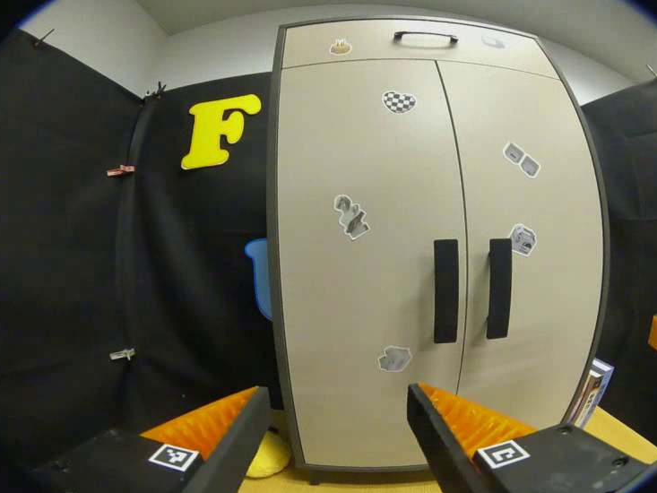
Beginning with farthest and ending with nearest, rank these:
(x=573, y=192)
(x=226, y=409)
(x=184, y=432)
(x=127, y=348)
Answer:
(x=127, y=348), (x=573, y=192), (x=226, y=409), (x=184, y=432)

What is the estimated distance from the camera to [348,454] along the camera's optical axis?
0.348 metres

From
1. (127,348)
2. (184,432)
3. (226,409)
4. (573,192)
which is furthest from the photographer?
(127,348)

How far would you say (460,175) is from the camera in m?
0.329

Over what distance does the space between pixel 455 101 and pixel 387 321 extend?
13.93 inches

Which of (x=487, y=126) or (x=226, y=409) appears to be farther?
(x=487, y=126)

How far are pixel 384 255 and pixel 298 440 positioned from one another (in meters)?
0.362

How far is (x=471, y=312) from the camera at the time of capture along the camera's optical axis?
322mm

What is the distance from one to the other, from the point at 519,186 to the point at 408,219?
170 mm

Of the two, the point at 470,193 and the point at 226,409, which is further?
the point at 470,193

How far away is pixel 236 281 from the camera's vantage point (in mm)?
798

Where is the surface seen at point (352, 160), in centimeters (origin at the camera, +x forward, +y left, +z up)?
(34.5, -3.0, 12.4)

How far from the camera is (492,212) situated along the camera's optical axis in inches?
12.64

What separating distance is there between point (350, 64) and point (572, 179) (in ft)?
1.270

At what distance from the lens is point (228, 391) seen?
2.638ft

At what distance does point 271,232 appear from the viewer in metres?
0.362

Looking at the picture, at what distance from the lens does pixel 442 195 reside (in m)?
0.329

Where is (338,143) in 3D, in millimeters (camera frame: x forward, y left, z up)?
(348, -12, 150)

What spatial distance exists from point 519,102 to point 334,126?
292 millimetres

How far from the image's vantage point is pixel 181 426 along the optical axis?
8.6 centimetres

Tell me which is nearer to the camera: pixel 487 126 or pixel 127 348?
pixel 487 126

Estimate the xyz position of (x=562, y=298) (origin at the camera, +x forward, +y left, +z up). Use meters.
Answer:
(0.303, -0.335, -0.080)

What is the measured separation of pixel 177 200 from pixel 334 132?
0.679 meters
